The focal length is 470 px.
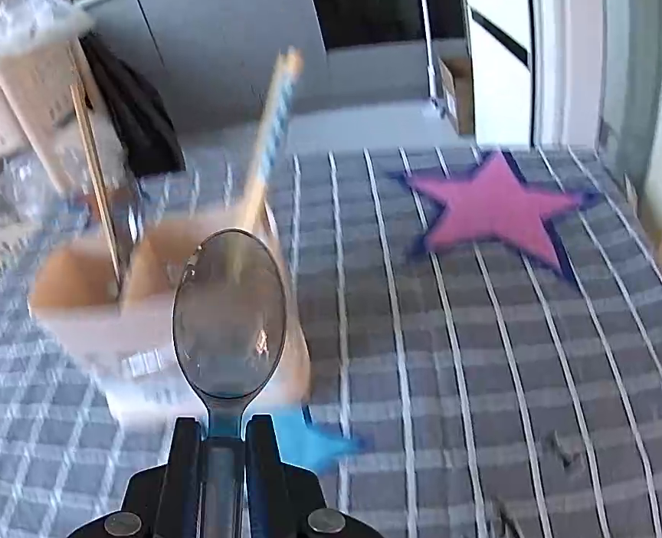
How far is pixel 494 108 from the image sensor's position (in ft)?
4.162

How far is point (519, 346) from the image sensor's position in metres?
0.339

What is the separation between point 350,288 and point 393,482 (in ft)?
0.580

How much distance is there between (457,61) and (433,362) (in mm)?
1649

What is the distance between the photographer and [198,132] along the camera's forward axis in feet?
6.706

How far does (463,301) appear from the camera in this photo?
0.379 metres

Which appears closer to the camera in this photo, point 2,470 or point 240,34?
point 2,470

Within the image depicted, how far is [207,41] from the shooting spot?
175.1 centimetres

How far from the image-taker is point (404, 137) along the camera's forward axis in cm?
173.0

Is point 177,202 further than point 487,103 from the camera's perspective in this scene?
No

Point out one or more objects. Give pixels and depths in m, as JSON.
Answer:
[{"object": "caddy", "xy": [109, 320], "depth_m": 0.244}, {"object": "smoky plastic spoon", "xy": [230, 313], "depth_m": 0.131}, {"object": "table", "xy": [500, 374], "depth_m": 0.323}]

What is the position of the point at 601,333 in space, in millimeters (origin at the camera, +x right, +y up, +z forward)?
(222, -44, 333)

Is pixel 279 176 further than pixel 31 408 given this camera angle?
Yes

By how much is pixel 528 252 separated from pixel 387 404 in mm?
202

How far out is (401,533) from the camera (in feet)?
0.815

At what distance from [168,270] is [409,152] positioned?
358mm

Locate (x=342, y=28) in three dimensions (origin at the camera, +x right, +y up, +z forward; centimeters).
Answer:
(9.5, 96.8, 174.3)

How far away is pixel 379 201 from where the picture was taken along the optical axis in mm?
496
